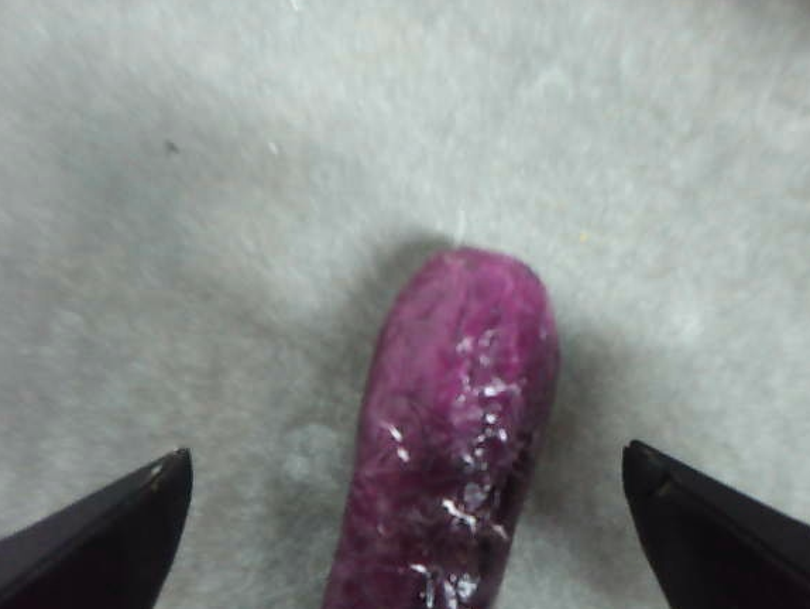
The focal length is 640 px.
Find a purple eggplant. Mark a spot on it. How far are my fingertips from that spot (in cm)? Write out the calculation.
Where the fingertips would meet: at (409, 465), depth ~ 13.3 cm
Purple eggplant: at (457, 401), depth ~ 12.8 cm
Forward = object depth - fingertip depth = 12.8 - 13.3 = -0.5 cm
Right of the fingertips ~ 1.0 cm
Down from the fingertips ~ -1.4 cm
Straight-line distance = sqrt(forward**2 + right**2 + down**2) = sqrt((-0.5)**2 + 1.0**2 + (-1.4)**2) = 1.8 cm
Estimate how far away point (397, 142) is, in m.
0.173
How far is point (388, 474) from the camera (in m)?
0.125
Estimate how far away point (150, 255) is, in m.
0.180
